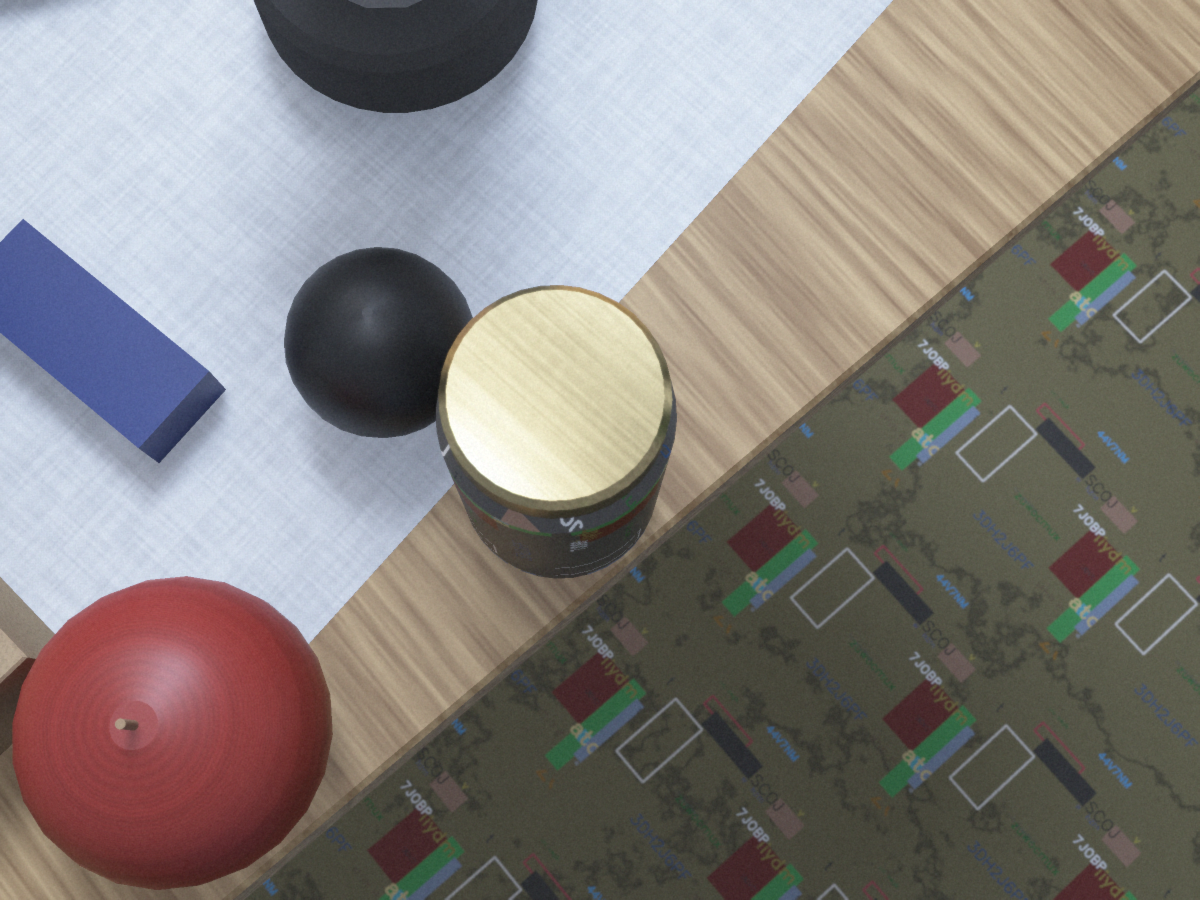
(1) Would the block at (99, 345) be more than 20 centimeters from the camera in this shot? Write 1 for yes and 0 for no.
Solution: 1
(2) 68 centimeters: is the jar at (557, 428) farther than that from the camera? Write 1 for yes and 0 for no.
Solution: 0
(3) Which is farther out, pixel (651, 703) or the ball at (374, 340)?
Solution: pixel (651, 703)
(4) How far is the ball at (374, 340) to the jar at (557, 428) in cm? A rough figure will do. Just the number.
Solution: 8
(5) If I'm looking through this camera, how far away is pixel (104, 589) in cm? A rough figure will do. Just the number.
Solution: 42
